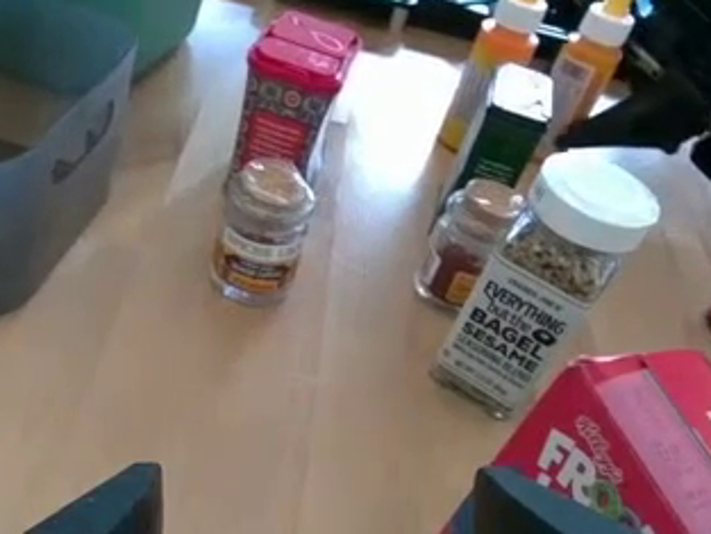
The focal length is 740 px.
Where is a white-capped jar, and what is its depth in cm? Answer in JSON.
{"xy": [591, 214], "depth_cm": 25.4}
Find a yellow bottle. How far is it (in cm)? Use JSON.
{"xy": [505, 42], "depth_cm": 42.9}
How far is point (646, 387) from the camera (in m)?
0.171
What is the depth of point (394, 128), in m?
0.492
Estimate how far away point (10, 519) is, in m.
0.256
